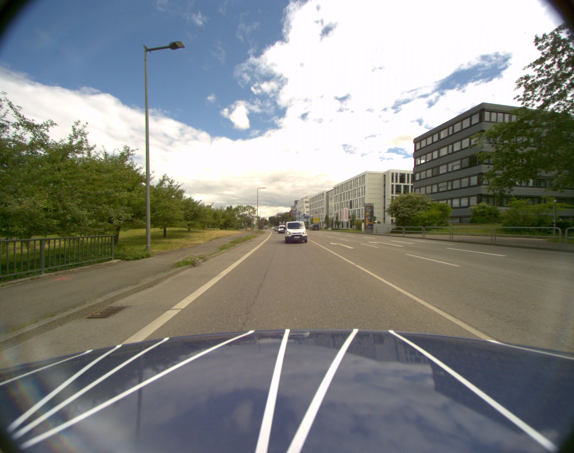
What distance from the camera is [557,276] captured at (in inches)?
230

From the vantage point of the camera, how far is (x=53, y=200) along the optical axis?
7.19 meters

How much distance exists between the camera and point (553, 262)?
7.66 m

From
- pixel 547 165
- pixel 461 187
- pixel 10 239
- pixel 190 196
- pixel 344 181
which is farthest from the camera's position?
pixel 344 181

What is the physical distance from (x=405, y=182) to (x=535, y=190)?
2924cm

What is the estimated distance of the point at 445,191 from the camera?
124ft

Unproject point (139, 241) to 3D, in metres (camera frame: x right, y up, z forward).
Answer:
(-14.42, -1.20, 19.60)

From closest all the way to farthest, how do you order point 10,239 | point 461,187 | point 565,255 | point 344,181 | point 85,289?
point 85,289
point 10,239
point 565,255
point 461,187
point 344,181

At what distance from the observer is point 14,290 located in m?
4.88

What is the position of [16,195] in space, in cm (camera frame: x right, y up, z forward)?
(-833, 101, 618)

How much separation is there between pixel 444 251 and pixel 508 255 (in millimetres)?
2362

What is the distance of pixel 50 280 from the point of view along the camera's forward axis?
5.63 m

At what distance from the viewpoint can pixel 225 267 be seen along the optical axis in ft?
28.4

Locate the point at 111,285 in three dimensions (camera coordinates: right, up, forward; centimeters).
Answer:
(-490, -158, 560)

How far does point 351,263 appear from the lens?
8625mm

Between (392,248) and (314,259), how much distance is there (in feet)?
21.4

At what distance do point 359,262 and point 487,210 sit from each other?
3081 centimetres

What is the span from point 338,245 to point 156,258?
1177cm

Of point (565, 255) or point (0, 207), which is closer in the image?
point (0, 207)

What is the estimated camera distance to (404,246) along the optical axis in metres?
13.8

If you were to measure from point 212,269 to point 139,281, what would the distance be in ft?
8.65

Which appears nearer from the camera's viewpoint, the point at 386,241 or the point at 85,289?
the point at 85,289

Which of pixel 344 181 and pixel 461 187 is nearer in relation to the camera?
pixel 461 187
